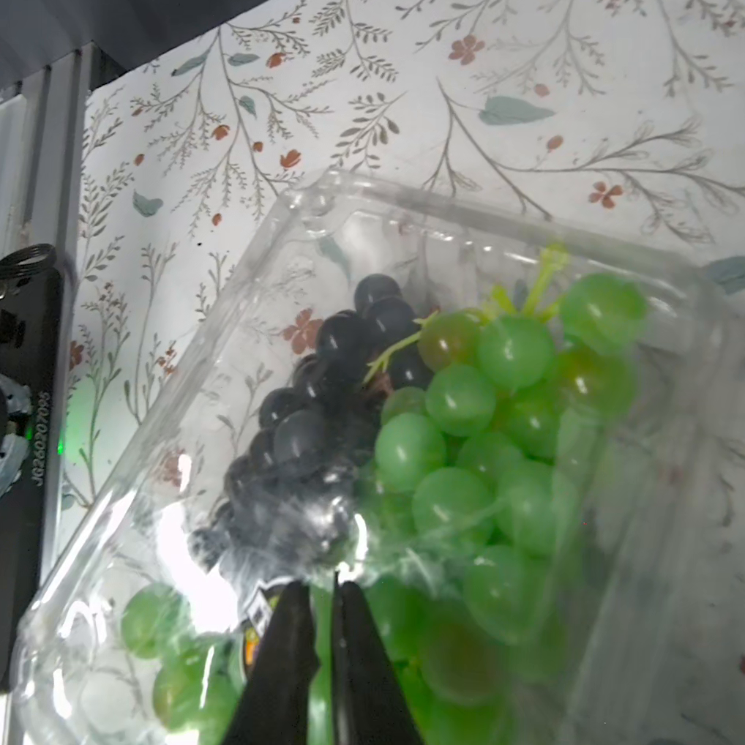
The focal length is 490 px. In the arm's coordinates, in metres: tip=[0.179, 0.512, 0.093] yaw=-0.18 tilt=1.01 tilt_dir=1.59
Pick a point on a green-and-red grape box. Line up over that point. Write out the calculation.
Green-and-red grape box: at (451, 442)
Going straight down, the gripper lands at: (400, 620)
Error right in the image ≈ 0.026 m
Error up in the image ≈ 0.037 m
Image right, in the arm's axes = (cos(yaw), sin(yaw)) = (cos(-0.18), sin(-0.18)) = (0.984, -0.179)
Image up, in the arm's axes = (-sin(yaw), cos(yaw)) = (0.179, 0.984)
Move = error right × image right + error up × image up = 0.026 × (0.984, -0.179) + 0.037 × (0.179, 0.984) = (0.032, 0.032) m
New position = tip + move = (0.179, 0.512) + (0.032, 0.032) = (0.211, 0.544) m
Length of the move = √(0.032² + 0.032²) = 0.045 m
Lined up to begin with (within 0.02 m)? 0.045 ≥ 0.02, so no
